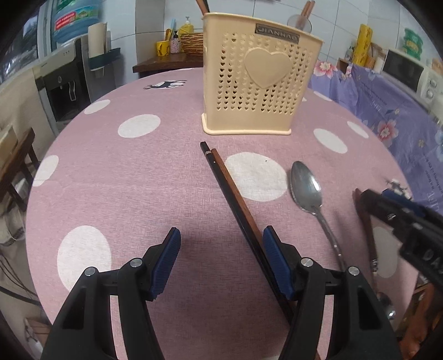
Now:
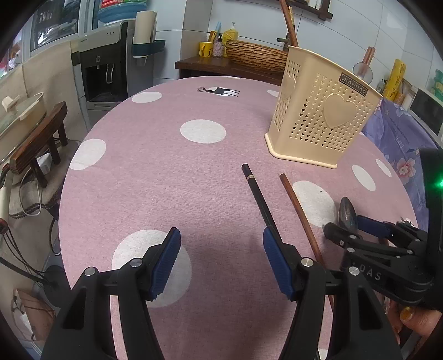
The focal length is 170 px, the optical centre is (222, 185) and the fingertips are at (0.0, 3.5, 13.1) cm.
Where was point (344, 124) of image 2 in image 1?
[280, 80]
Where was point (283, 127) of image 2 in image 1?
[208, 100]
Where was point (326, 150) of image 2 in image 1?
[269, 115]
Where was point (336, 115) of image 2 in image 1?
[265, 71]
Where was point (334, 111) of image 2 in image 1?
[261, 68]
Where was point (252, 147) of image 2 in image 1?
[185, 130]
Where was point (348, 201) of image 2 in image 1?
[302, 166]
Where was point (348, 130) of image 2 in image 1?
[289, 87]
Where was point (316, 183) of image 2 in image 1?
[259, 153]
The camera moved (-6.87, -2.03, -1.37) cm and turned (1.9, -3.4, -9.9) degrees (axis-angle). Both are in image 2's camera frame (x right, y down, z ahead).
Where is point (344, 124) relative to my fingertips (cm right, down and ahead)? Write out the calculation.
Match in image 1: (280, 80)
Lens distortion: too large to triangulate
Estimated depth: about 17.8 cm
Right of the camera: about 16.8 cm
Down from the camera: about -8.5 cm
Offset = (right, down, depth) - fingertips = (16.8, -8.5, 17.8) - (0.0, 3.5, 13.1) = (16.8, -12.0, 4.7) cm
Between the fingers? no
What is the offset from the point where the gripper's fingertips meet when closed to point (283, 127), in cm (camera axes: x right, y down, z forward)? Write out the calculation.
Match in image 1: (208, 100)
Lens distortion: too large to triangulate
Estimated depth: about 20.1 cm
Right of the camera: about 8.0 cm
Down from the camera: about -7.6 cm
Offset = (right, down, depth) - fingertips = (8.0, -7.6, 20.1) - (0.0, 3.5, 13.1) = (8.0, -11.1, 7.0) cm
Between the fingers? no
